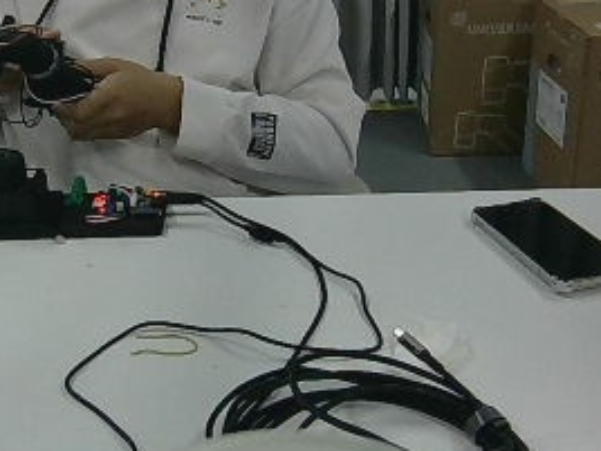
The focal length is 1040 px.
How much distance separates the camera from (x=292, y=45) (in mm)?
1372

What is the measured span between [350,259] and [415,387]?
0.23 m

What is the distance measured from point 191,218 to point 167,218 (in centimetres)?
2.5

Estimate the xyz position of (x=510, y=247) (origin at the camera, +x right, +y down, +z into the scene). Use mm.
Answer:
(190, 21, 976)

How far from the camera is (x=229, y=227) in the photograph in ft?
3.40

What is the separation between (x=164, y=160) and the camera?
1.28 meters

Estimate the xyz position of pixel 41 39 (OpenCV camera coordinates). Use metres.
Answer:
(-0.274, -0.197, 1.087)

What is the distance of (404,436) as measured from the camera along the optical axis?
0.74 metres

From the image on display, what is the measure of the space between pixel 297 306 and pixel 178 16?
56.6 cm

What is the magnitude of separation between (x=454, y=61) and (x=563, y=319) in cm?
212.8

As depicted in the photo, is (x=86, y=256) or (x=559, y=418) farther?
(x=86, y=256)

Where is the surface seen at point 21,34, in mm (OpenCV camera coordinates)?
(-292, -200, 1072)

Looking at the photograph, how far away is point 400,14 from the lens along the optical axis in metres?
3.27

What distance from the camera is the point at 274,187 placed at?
133.7 cm

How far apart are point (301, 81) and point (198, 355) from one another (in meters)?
0.61

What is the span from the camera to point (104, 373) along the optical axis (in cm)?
81.3

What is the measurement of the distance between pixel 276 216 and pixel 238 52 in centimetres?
36.2

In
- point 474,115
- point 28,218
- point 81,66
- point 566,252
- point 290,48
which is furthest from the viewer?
point 474,115

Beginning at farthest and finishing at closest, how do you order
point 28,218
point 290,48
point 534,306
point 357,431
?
point 290,48 > point 28,218 > point 534,306 > point 357,431

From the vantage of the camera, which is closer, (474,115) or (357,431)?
(357,431)

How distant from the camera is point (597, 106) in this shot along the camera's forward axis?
8.255ft

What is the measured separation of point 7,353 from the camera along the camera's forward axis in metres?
0.84

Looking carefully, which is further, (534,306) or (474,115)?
(474,115)
